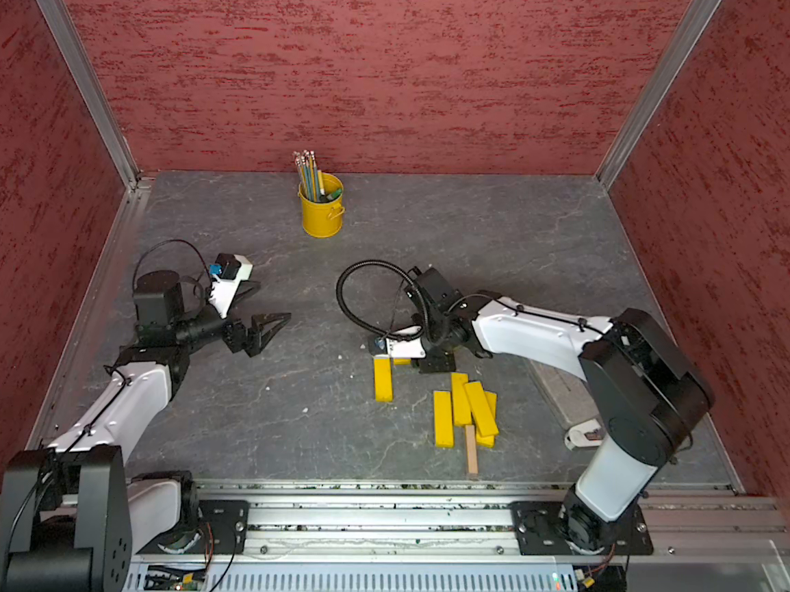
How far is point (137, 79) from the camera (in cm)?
106.1
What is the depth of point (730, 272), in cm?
87.0
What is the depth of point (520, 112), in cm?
111.9
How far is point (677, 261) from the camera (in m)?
1.009
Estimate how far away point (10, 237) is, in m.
0.831
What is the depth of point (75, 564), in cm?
40.7
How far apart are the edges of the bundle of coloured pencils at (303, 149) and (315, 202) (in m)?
0.114
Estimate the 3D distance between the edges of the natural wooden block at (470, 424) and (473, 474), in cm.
7.5
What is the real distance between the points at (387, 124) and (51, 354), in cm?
84.1
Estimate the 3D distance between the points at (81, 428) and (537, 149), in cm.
108.6
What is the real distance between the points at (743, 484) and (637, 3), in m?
0.871
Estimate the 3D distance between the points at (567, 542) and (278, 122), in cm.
95.1
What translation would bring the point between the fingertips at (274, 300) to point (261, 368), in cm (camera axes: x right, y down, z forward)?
-3.7, 14.1, 8.6
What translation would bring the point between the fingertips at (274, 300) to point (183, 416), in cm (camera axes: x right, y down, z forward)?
-16.6, 20.9, 3.4
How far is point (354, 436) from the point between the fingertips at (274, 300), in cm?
27.1
